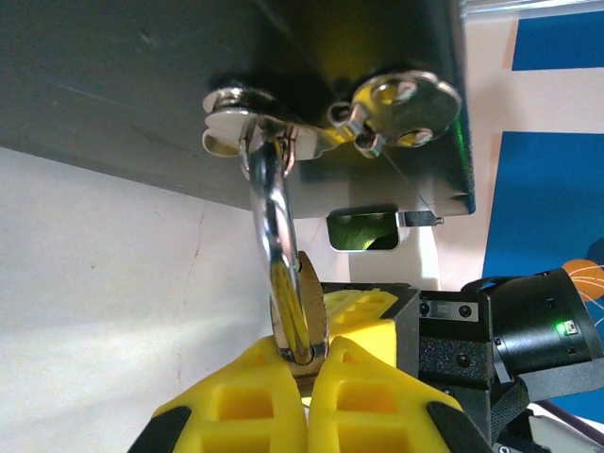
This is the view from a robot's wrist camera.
Distance of the spot at (8, 300) from the lens? I need it in inches. Answer in a sentence.
Answer: The z-distance from the camera to the spot at (8, 300) is 4.1 inches.
Is the spot at (426, 377) nearer to the point the photo was taken from than the clasp at (307, 142)?
Answer: no
How far is the spot at (496, 340) from me, looking through this camera? I need it in inches. Answer in a sentence.
Answer: The spot at (496, 340) is at a depth of 8.8 inches.
How far off is the spot at (7, 235) from whoever took this picture? I need it in inches. Answer in a sentence.
Answer: In this image, the depth of the spot at (7, 235) is roughly 4.0 inches.
Say which is nearer to the lens: the spot at (483, 426) or the spot at (523, 328). Answer in a sentence.
Answer: Looking at the spot at (483, 426) and the spot at (523, 328), what sits nearer the lens is the spot at (483, 426).
